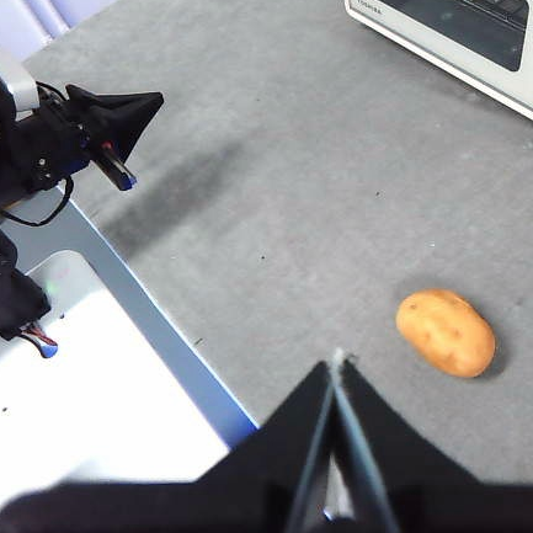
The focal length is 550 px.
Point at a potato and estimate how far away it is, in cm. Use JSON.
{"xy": [437, 320], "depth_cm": 46.9}
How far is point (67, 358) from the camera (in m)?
0.564
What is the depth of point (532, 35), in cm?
51.8
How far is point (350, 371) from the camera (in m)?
0.123
